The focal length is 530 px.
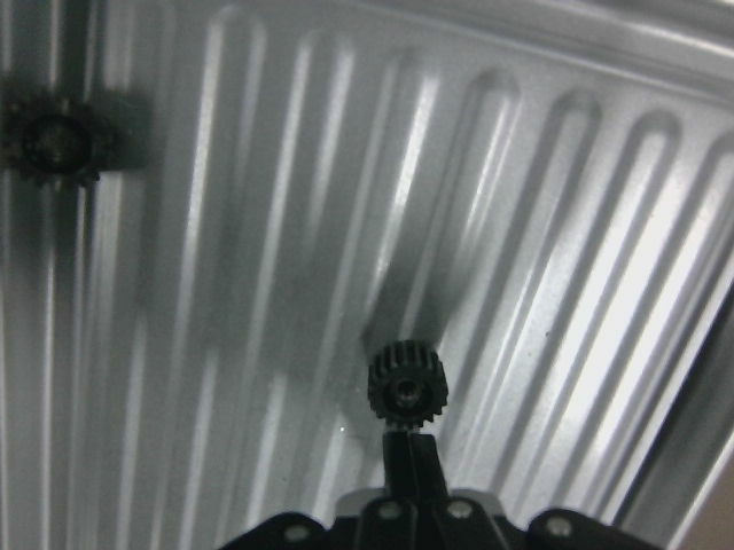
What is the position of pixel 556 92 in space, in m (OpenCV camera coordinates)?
(0.044, -0.043, 0.126)

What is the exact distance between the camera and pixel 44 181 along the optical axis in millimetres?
117

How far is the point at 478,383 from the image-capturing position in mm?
153

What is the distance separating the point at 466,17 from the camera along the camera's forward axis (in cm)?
12.1

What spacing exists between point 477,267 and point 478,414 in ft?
0.15

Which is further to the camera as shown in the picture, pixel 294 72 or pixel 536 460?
pixel 536 460

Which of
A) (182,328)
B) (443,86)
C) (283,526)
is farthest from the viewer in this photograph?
(182,328)

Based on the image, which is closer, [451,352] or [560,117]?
[560,117]

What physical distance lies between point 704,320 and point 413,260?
8.3cm

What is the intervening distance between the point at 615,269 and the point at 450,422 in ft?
0.21

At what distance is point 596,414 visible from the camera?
15.7 centimetres

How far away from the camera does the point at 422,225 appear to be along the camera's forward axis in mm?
138

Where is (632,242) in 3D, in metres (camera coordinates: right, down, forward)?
(0.068, -0.009, 0.139)

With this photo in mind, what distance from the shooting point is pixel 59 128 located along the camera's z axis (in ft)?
0.38

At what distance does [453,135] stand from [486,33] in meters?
0.02

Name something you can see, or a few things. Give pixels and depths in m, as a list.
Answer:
- gear (405,389): 0.147 m
- tray (552,228): 0.137 m

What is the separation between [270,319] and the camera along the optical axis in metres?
0.15

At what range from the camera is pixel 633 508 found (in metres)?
0.17
